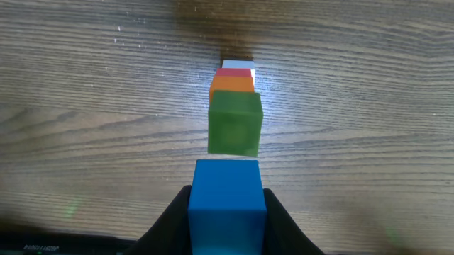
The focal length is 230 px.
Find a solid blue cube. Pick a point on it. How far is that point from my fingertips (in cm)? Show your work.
Where the fingertips would meet: pixel (226, 201), depth ≈ 9.9 cm
Solid blue cube: pixel (228, 208), depth ≈ 7.5 cm
Forward = object depth - fingertip depth = 7.5 - 9.9 = -2.4 cm
Right of the fingertips ≈ 0.0 cm
Down from the fingertips ≈ -0.5 cm
Straight-line distance = √(forward² + right² + down²) = √((-2.4)² + 0.0² + (-0.5)²) = 2.5 cm
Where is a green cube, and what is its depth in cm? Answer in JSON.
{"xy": [235, 112], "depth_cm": 11.2}
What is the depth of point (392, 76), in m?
0.199
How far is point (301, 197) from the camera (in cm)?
27.3
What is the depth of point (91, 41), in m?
0.196
